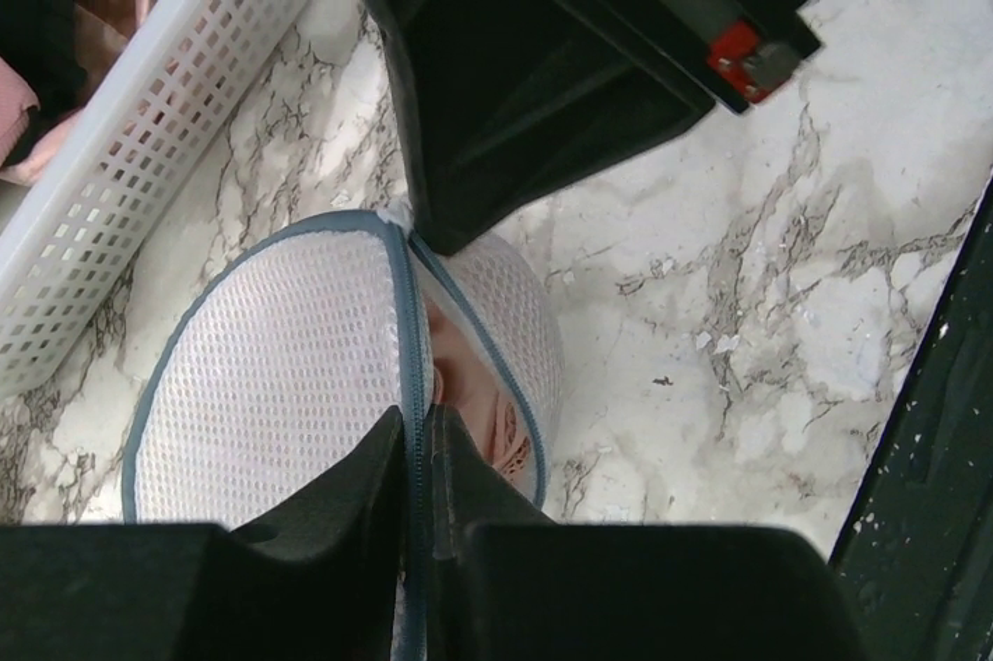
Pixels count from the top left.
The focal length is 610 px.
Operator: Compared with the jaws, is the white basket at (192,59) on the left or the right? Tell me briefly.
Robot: Left, no doubt.
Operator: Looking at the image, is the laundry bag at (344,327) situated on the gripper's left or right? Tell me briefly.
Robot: My answer: left.
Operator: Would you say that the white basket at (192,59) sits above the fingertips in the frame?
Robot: Yes.
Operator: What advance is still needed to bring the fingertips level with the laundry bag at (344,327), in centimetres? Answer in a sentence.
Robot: I'd say 3cm.
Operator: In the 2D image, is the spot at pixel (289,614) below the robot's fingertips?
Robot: Yes.
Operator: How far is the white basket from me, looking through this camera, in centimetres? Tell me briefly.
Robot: Maybe 26cm.
